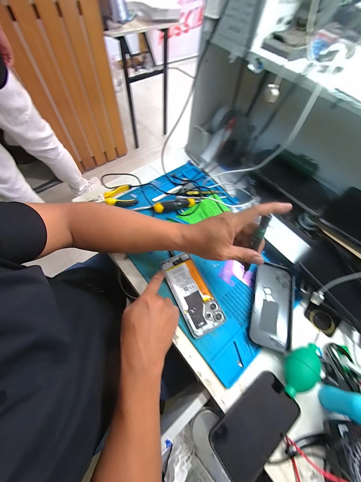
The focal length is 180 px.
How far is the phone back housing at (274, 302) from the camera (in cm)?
38.0
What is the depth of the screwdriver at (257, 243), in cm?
31.6
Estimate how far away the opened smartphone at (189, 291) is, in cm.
38.4
